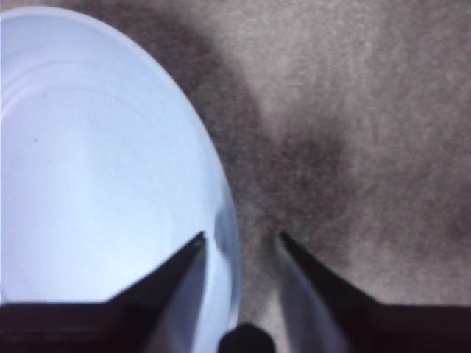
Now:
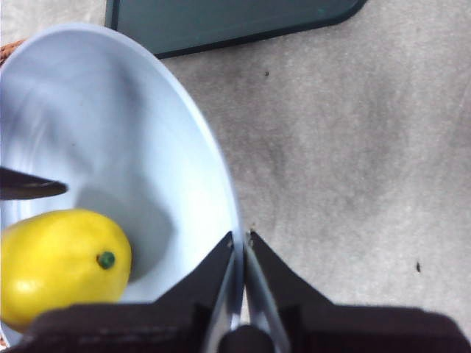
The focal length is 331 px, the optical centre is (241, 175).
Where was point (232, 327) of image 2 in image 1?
moved
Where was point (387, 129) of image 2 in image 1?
[345, 110]
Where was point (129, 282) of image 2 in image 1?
out of view
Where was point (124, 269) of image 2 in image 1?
out of view
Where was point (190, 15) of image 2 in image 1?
out of view
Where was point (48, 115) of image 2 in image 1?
out of view
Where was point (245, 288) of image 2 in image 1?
on the gripper
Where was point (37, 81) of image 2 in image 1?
out of view
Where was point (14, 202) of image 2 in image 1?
out of view
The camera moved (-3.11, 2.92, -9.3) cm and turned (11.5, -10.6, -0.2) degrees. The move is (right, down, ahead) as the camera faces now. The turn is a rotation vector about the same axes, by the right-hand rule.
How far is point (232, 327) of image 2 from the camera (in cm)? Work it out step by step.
Match in image 1: it moved, so can't triangulate
Depth by eye ~ 11.5 cm
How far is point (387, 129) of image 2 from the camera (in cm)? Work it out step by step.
Match in image 1: (345, 110)
Lens distortion: small
Without the rotation = (345, 110) rotated by (-11.5, 10.6, 0.2) degrees = (415, 175)
Disparity in y = 175 - 129 = 46 px
Pixels from centre = 175 - 175 = 0 px
Depth = (focal length * move down - pixels from centre * move ahead) / disparity = (331 * 2.92 - 0 * (-9.3)) / 46 = (966.52 - 0) / 46 = 966.52 / 46 = 21.0 cm
